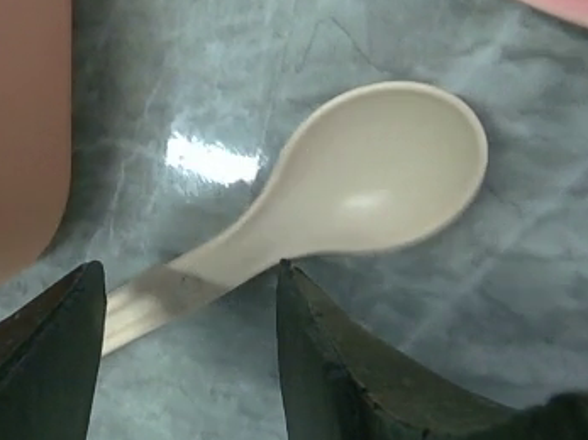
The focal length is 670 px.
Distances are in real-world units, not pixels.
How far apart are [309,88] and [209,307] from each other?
60mm

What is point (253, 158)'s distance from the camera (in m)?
0.15

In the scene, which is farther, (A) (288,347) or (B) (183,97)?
(B) (183,97)

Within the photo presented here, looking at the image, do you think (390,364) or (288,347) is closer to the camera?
(390,364)

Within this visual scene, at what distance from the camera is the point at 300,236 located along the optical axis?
15.0 centimetres

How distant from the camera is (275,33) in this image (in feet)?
0.47

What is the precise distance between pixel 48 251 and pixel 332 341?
105mm

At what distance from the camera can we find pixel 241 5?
144 mm

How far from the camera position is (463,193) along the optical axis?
0.14 m

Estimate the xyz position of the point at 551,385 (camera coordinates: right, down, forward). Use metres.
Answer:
(0.053, 0.034, 0.147)

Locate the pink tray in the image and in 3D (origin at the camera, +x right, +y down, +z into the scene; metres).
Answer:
[12, 51], at (-0.057, -0.035, 0.130)

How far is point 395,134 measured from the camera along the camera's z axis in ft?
0.46

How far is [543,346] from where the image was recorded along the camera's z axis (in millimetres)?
146

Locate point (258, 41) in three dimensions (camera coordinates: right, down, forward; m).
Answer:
(-0.008, -0.039, 0.145)

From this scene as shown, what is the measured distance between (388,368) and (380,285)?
6.1 cm

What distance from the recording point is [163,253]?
0.543ft

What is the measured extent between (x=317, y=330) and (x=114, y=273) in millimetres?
83

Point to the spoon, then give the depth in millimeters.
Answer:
(368, 178), 143 millimeters

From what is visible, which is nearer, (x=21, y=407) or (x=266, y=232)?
(x=21, y=407)
